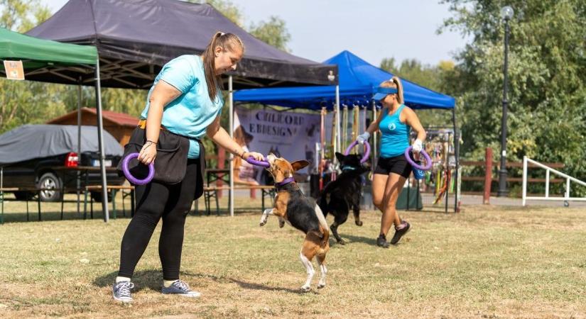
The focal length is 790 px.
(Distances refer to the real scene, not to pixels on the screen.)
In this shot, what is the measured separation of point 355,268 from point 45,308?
313 centimetres

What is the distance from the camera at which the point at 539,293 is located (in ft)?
19.0

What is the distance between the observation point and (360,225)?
9.83 metres

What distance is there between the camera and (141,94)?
38219 millimetres

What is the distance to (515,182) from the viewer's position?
2645cm

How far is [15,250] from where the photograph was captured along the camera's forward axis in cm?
798

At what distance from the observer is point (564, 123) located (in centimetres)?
2662

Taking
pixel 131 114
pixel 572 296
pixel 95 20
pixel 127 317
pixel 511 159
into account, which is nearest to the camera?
pixel 127 317

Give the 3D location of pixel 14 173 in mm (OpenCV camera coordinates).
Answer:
(-6639, 330, 18719)

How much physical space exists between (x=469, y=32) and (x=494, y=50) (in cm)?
243

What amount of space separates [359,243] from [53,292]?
452 cm

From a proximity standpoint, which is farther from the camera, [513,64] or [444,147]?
[513,64]

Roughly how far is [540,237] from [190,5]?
7156 mm

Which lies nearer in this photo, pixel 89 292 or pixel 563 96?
pixel 89 292

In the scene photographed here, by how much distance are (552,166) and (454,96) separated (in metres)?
9.81

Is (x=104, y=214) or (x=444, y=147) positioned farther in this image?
(x=444, y=147)

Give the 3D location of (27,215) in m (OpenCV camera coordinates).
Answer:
(-4.25, 0.89, 12.55)

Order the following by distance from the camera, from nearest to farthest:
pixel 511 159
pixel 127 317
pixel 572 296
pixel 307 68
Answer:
pixel 127 317 → pixel 572 296 → pixel 307 68 → pixel 511 159

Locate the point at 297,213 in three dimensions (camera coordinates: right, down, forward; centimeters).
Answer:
(4, 41, 600)

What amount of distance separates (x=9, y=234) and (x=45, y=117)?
28.4 metres

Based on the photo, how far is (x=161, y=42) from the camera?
38.1 feet

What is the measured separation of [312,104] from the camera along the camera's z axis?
58.5 ft

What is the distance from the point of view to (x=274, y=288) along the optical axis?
19.6ft
